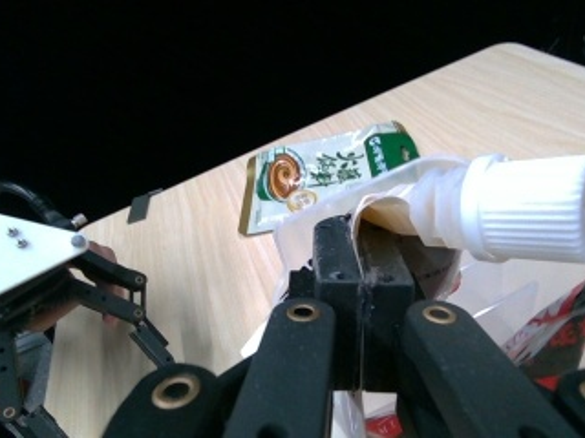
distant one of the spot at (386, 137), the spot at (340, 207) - the spot at (386, 137)
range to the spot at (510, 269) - 227 mm
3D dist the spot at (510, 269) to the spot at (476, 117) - 244 mm
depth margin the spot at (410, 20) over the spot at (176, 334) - 705 mm
